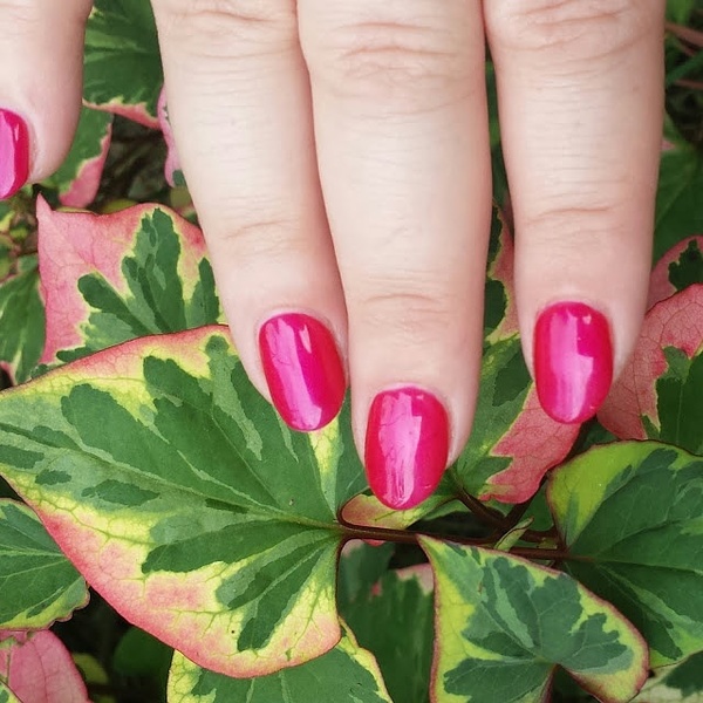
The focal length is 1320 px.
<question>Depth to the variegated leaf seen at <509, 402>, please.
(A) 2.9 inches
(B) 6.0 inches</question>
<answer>(B)</answer>
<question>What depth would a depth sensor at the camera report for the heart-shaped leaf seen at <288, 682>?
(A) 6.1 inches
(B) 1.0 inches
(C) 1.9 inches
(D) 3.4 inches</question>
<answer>(A)</answer>
